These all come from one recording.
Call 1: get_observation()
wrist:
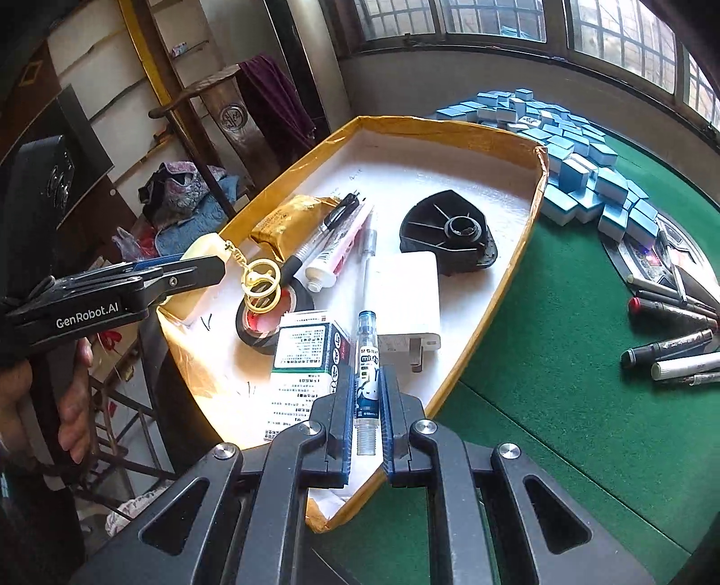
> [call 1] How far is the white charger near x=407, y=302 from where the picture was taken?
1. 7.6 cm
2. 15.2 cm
2
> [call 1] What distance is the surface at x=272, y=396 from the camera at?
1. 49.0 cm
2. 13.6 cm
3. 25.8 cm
2
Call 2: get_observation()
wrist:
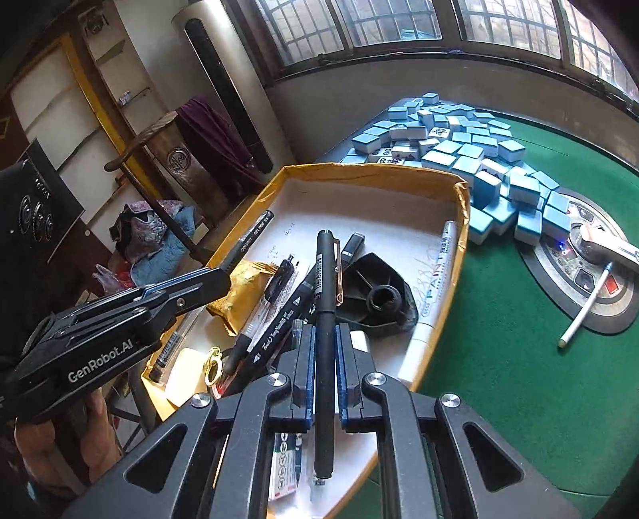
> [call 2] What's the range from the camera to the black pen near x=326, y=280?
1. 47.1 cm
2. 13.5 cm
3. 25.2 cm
2
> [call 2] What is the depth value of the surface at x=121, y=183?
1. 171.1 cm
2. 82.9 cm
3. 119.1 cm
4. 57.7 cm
3
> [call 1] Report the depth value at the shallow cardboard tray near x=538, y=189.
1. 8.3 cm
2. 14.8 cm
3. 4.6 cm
2
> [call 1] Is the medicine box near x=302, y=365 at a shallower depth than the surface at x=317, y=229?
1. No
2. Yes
2
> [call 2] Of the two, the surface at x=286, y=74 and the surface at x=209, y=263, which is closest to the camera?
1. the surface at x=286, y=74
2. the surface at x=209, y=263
2
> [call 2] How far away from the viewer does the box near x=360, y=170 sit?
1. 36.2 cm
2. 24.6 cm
2
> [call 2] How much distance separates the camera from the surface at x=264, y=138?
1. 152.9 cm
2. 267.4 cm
1
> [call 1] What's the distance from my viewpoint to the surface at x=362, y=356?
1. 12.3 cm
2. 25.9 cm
1
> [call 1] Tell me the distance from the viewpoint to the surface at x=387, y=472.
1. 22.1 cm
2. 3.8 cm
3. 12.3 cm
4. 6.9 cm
4
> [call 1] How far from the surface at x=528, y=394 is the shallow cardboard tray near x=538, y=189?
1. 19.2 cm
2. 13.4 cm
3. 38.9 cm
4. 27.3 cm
2
